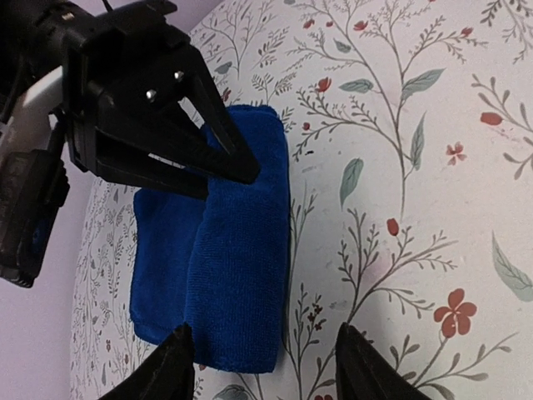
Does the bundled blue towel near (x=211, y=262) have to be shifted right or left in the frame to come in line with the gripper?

Right.

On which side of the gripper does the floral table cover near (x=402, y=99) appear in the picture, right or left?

Right.

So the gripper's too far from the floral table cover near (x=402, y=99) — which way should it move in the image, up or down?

Up.

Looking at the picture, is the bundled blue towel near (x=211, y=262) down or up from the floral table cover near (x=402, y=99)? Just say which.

Down.

